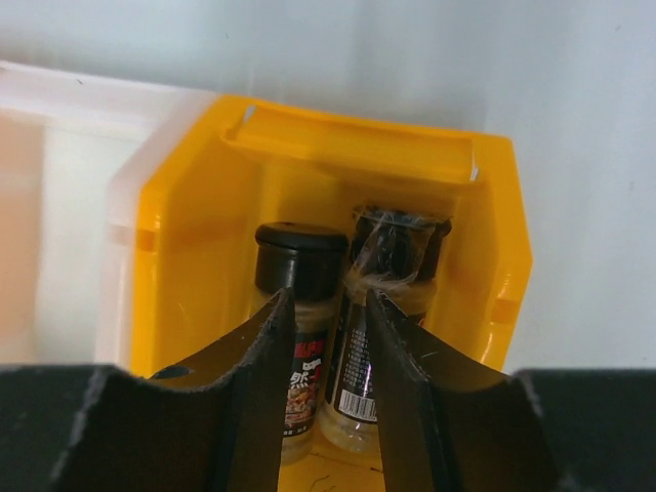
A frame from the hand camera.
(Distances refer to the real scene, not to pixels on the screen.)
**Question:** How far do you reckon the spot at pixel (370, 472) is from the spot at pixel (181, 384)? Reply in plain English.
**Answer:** About 16.6 cm apart.

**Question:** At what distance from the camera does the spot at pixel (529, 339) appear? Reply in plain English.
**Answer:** The camera is 19.1 cm from the spot at pixel (529, 339).

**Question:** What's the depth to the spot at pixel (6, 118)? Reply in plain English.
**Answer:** About 20.5 cm.

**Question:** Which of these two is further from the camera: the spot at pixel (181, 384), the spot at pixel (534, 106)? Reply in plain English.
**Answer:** I think the spot at pixel (534, 106).

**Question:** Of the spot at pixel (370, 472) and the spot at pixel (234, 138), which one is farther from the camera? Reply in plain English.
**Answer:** That's the spot at pixel (370, 472).

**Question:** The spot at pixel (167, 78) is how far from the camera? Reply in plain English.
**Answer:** Somewhere near 19.7 cm.

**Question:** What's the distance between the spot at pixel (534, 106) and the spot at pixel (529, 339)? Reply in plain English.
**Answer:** ~10.8 cm

